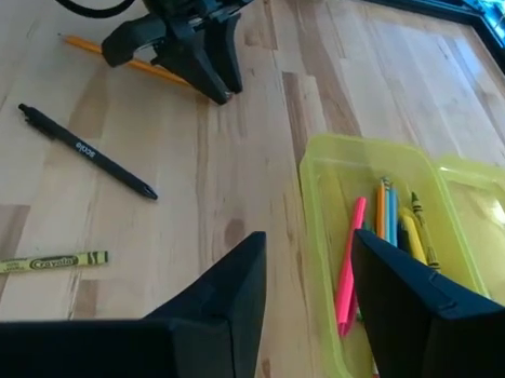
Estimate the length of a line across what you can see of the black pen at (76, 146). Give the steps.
Actual size ≈ 14.6 cm
Edge pixels: (18, 106), (154, 199)
Size in the image = √((154 − 18)² + (199 − 106)²) = 165 px
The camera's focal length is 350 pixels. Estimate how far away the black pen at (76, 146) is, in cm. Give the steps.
Depth = focal length × actual size ÷ size in the image = 350 × 14.6 ÷ 165 = 31.0 cm
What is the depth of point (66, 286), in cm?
24.1
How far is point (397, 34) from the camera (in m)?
0.57
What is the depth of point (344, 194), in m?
0.35
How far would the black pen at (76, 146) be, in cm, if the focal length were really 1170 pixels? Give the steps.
Depth = focal length × actual size ÷ size in the image = 1170 × 14.6 ÷ 165 = 103.5 cm
